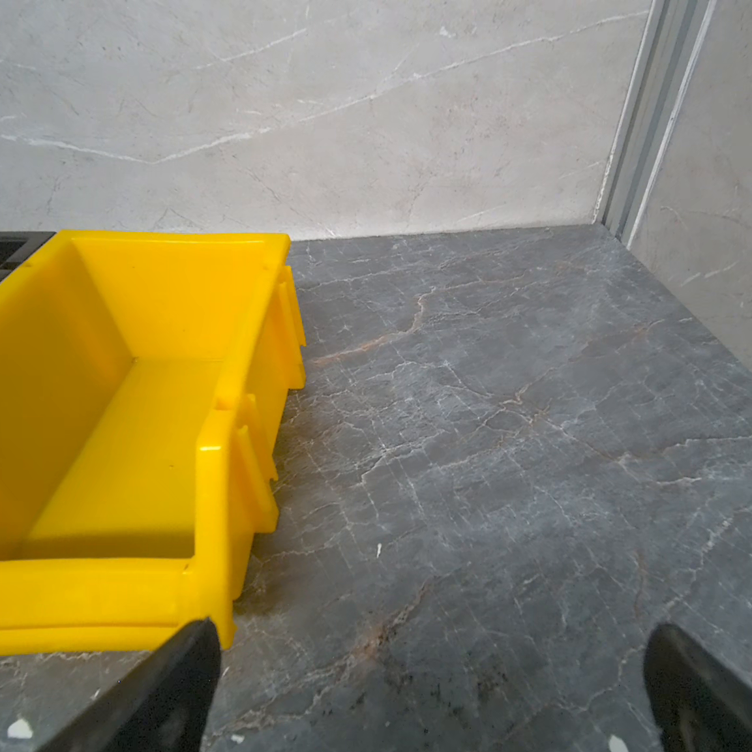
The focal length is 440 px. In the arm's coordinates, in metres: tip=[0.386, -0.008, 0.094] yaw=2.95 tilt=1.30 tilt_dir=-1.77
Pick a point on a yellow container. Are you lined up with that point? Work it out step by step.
Yellow container: at (54, 468)
Where the gripper would land if it went straight down: (423, 743)
Gap right in the picture ≈ -0.172 m
Gap up in the picture ≈ 0.095 m
Picture right, in the arm's axes = (cos(yaw), sin(yaw)) = (cos(2.95), sin(2.95)) = (-0.982, 0.190)
Picture up, in the arm's axes = (-sin(yaw), cos(yaw)) = (-0.190, -0.982)
Move = gap right × picture right + gap up × picture up = -0.172 × (-0.982, 0.190) + 0.095 × (-0.190, -0.982) = (0.151, -0.126) m
New position = tip + move = (0.386, -0.008) + (0.151, -0.126) = (0.537, -0.134) m
Distance to move = √(0.151² + (-0.126)²) = 0.197 m
Lined up (within 0.02 m)? 0.197 ≥ 0.02, so no
